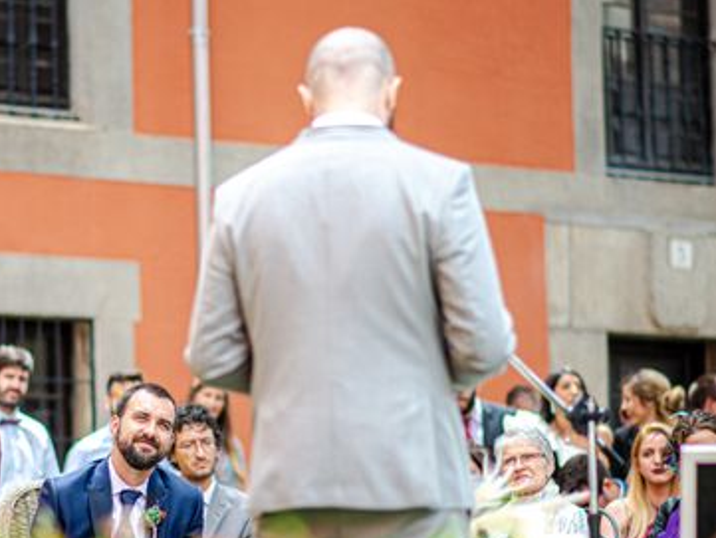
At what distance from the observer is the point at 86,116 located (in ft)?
43.7

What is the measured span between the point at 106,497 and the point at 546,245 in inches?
293

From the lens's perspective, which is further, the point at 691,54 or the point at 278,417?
the point at 691,54

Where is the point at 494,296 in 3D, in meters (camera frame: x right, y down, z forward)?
(0.27, 0.06, 4.88)

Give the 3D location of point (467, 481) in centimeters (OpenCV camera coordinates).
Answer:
(22, 43, 493)

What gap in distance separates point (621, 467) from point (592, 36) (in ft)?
14.4

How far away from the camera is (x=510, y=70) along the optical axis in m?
14.9

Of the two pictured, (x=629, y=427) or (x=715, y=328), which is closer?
(x=629, y=427)

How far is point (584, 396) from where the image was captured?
495 inches

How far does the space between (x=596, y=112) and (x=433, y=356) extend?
1056cm

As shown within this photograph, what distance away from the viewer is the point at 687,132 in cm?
1609

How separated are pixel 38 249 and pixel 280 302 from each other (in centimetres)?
822

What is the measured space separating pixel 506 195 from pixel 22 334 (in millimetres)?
3261

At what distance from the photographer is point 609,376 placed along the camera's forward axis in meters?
15.4

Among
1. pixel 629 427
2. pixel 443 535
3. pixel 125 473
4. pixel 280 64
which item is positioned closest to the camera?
pixel 443 535

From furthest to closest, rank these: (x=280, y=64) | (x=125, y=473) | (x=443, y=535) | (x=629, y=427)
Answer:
(x=280, y=64), (x=629, y=427), (x=125, y=473), (x=443, y=535)

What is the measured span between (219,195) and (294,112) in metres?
8.92

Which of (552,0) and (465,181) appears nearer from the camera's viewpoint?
(465,181)

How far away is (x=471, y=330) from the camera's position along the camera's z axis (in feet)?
15.8

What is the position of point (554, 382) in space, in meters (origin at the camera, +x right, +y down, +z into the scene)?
(1.06, 0.61, 13.25)

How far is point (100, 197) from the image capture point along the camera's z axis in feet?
43.4

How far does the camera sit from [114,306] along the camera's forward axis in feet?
43.3

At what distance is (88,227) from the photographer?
13167 mm
